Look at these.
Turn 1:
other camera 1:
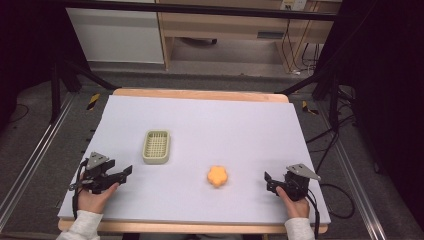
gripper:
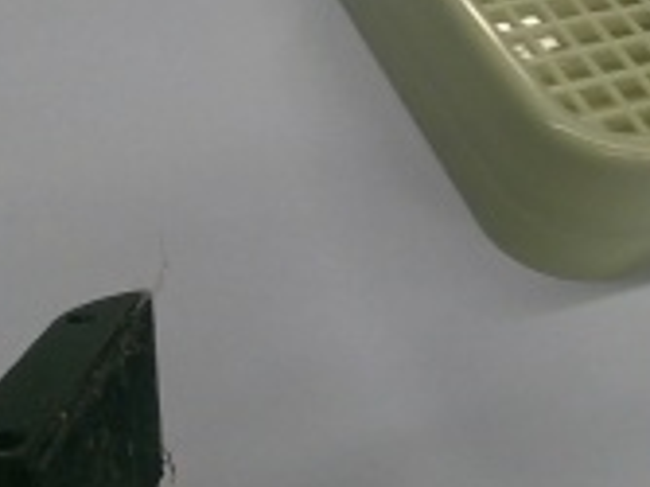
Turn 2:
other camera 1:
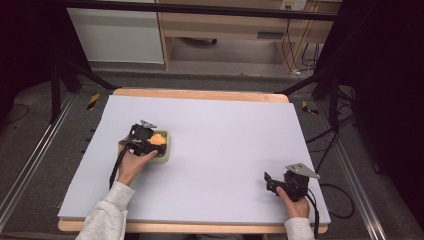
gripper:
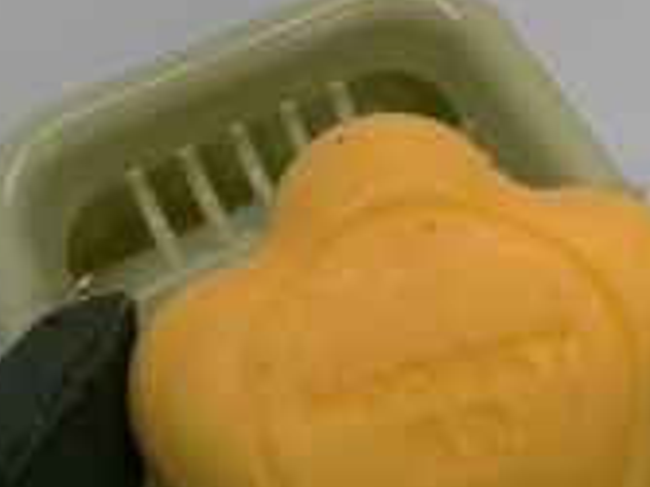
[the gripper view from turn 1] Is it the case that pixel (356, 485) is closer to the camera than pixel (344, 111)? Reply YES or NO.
YES
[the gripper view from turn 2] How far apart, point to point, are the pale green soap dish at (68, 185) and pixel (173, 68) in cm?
about 2.3 cm
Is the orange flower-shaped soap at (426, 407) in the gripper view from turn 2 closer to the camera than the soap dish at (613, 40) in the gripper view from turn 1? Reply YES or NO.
YES
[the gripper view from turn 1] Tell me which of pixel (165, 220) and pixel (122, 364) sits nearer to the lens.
pixel (122, 364)
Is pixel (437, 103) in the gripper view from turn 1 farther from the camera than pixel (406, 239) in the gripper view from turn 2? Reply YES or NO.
YES
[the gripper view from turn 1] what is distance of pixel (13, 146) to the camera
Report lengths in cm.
about 17.9 cm
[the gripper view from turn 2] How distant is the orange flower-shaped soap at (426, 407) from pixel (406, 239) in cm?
about 1.4 cm
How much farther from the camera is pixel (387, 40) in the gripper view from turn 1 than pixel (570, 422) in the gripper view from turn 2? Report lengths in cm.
13.1 cm
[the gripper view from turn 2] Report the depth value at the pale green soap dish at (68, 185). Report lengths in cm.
about 12.4 cm
